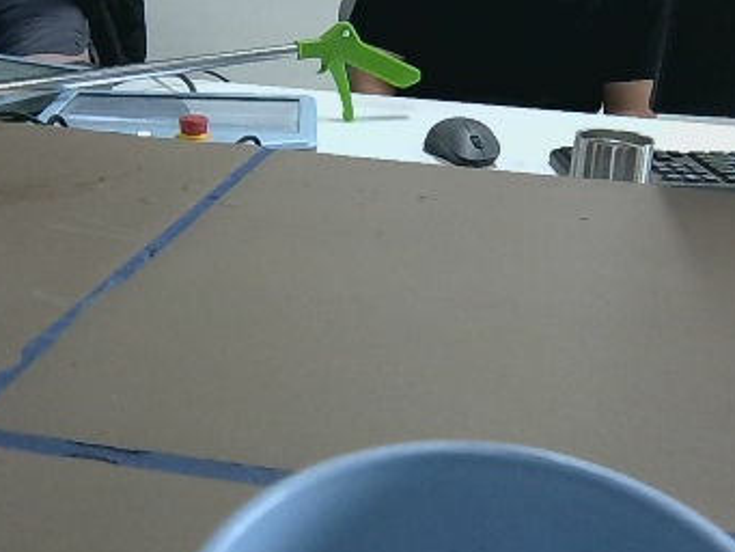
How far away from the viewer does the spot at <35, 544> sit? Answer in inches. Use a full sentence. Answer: The distance between the lens and the spot at <35, 544> is 11.6 inches.
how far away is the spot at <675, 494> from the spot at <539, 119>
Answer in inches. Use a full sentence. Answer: The direct distance between the spot at <539, 119> and the spot at <675, 494> works out to 39.8 inches.
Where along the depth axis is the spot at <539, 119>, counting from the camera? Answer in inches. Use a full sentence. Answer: The photo places the spot at <539, 119> at a depth of 51.1 inches.
